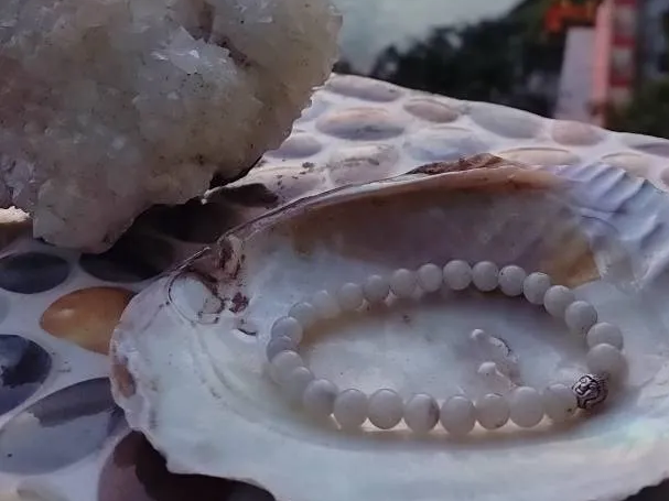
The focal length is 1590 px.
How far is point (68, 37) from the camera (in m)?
0.354
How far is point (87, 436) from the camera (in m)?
0.321
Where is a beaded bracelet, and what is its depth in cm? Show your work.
Position in the image: (455, 405)
Edge pixels: (267, 359), (621, 352)
Size in pixels = sqrt((621 - 267)^2 + (359 - 352)^2) = 354 px
True size: about 7.2 cm
Depth = focal length * true size / size in pixels = 1590 * 7.2 / 354 = 32.3 cm
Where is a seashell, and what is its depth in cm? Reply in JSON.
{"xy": [431, 342], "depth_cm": 33.8}
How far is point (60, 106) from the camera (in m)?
0.356
